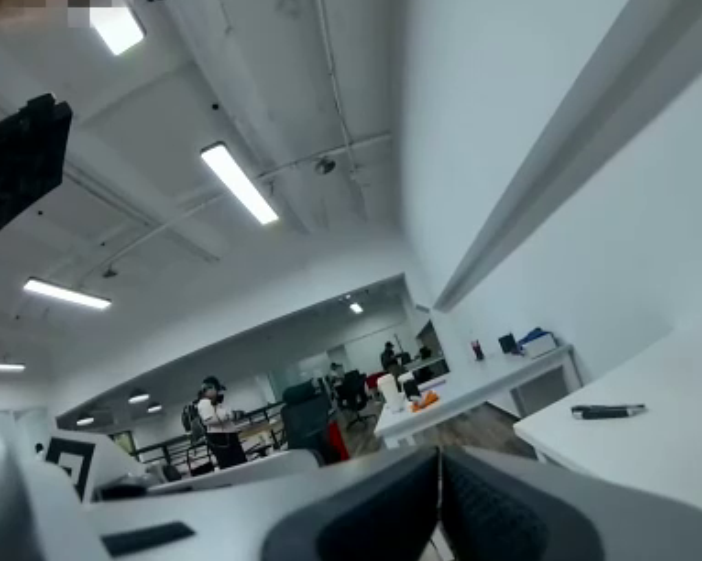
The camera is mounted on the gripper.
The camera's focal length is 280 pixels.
**Kindly provide the distance between the spot at column 396, row 404 and the spot at column 459, row 360. (in feet) Answer in JSON.**
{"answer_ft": 8.3}

**Kindly provide the distance between the spot at column 343, row 220 and the spot at column 457, row 59. (in feet) Answer in JSON.**
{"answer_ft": 11.3}

**Kindly provide the distance between the spot at column 290, row 140 and the spot at column 440, row 402. (in feet) Answer in JSON.**
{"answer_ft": 9.4}

**Please verify whether the lens is less than 9ft from the spot at column 459, row 360. Answer in JSON.**
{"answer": false}

**Is the spot at column 290, row 140 nearer to the camera than the spot at column 343, row 220, or the other way round? Answer in JSON.**
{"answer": "spot at column 290, row 140"}

**In terms of depth, which comes first from the camera: the spot at column 660, row 409 or the spot at column 396, row 404? Answer in JSON.**
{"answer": "spot at column 660, row 409"}

**I want to know how far the spot at column 440, row 402 is from the camera. (in feet) Answer in JSON.**
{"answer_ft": 3.7}

